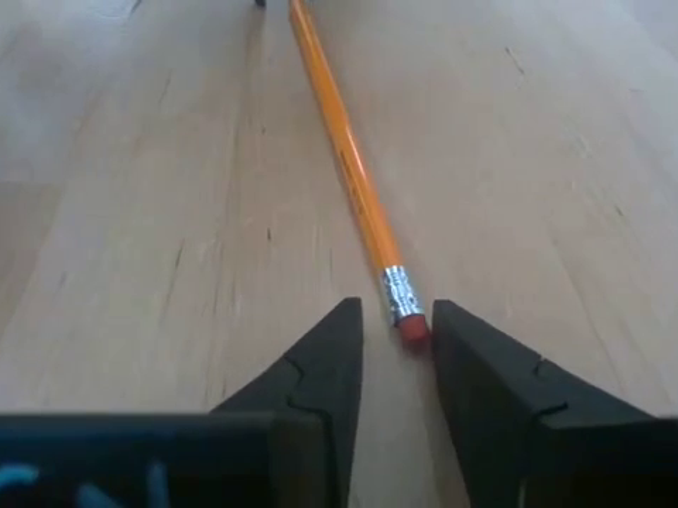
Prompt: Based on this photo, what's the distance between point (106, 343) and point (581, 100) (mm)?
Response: 171mm.

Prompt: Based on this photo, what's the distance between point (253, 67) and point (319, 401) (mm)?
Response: 143mm.

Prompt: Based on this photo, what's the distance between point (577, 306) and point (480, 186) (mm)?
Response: 45mm.

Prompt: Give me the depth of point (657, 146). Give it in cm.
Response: 15.0cm.

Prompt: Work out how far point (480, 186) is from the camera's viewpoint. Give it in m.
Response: 0.137m.

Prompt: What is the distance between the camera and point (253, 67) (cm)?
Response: 17.1cm.

